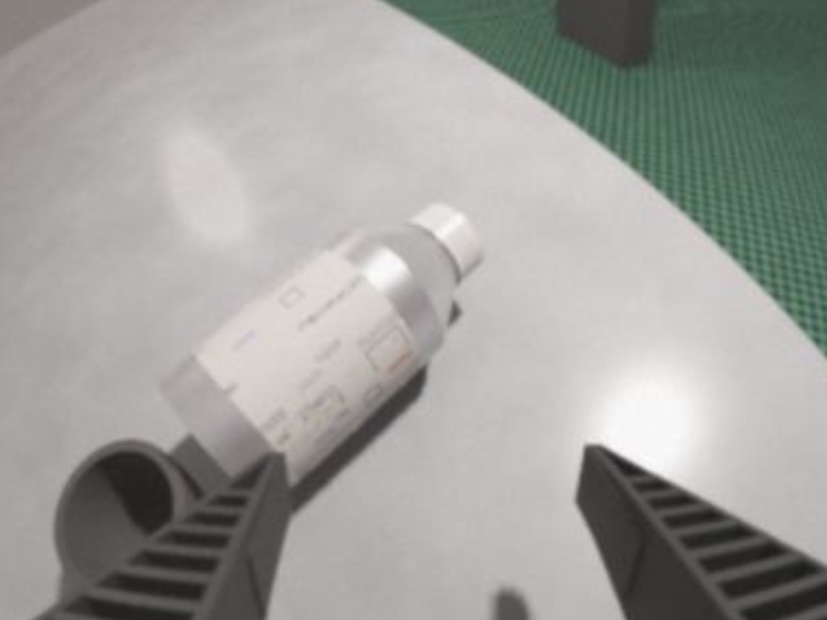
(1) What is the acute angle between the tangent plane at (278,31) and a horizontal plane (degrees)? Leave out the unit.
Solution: 0
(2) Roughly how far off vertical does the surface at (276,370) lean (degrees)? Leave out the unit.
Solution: 62
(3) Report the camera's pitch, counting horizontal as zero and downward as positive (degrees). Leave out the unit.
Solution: 51
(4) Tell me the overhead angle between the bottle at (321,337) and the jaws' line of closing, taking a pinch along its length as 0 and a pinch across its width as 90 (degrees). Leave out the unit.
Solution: 43
